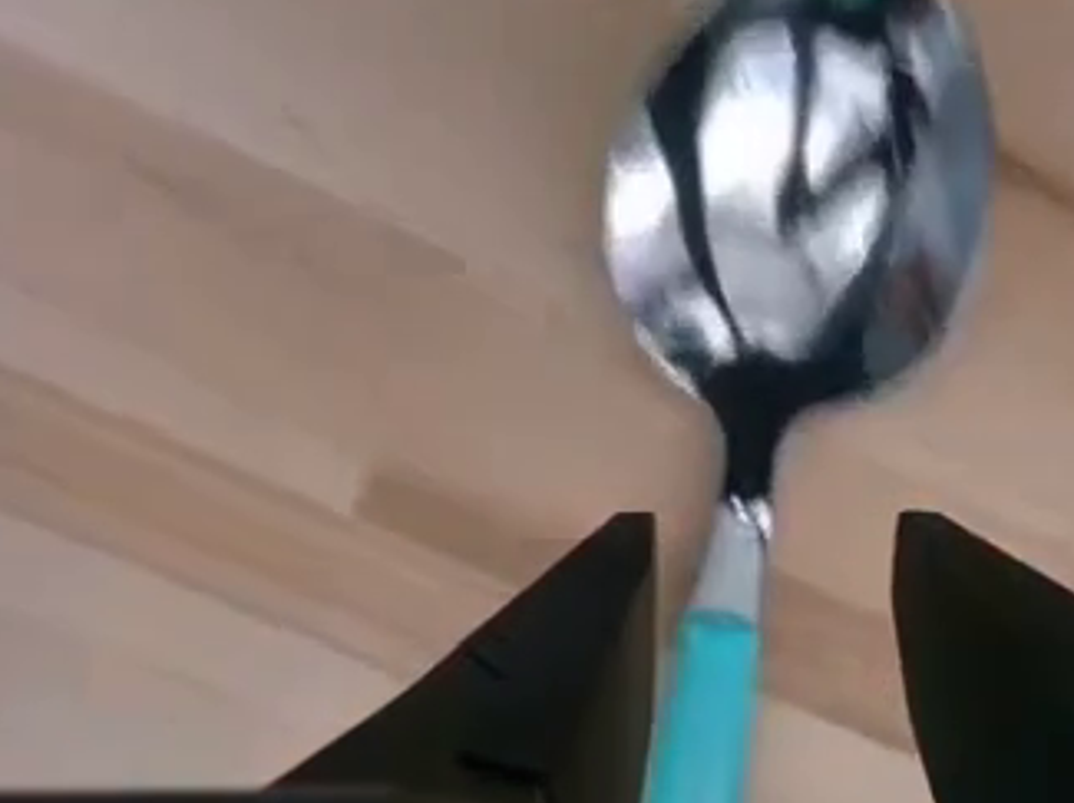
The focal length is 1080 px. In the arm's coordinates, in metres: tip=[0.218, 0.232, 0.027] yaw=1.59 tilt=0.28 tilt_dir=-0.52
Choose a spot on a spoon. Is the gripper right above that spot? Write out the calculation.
Spoon: at (804, 156)
Spot straight below the gripper: (819, 424)
Error right in the image ≈ -0.003 m
Error up in the image ≈ 0.038 m
Image right, in the arm's axes = (cos(yaw), sin(yaw)) = (cos(1.59), sin(1.59)) = (-0.019, 1.000)
Image up, in the arm's axes = (-sin(yaw), cos(yaw)) = (-1.000, -0.019)
Move = error right * image right + error up * image up = -0.003 * (-0.019, 1.000) + 0.038 * (-1.000, -0.019) = (-0.038, -0.004) m
Target = tip + move = (0.218, 0.232) + (-0.038, -0.004) = (0.180, 0.228) m
Length of the move = sqrt((-0.038)^2 + (-0.004)^2) = 0.038 m
Lined up (within 0.02 m)? 0.038 >= 0.02, so no
